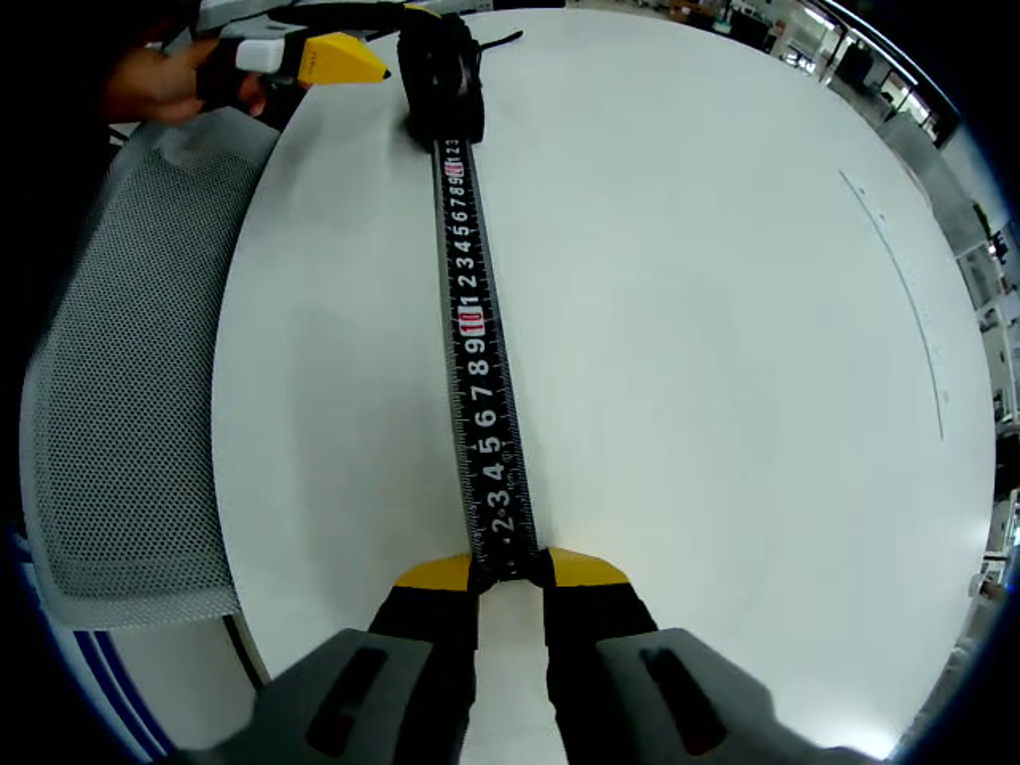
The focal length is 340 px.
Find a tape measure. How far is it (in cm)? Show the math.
Position in the image: (486, 434)
Edges: (449, 365), (505, 356)
Apparent span = √((505 - 449)² + (365 - 356)²) = 57 px
Real span ≈ 2.2 cm
Depth = focal length · real span / apparent span = 340 · 2.2 / 57 = 13.1 cm
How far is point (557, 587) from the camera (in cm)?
8.2
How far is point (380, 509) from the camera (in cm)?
13.2
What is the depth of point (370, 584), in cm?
12.6
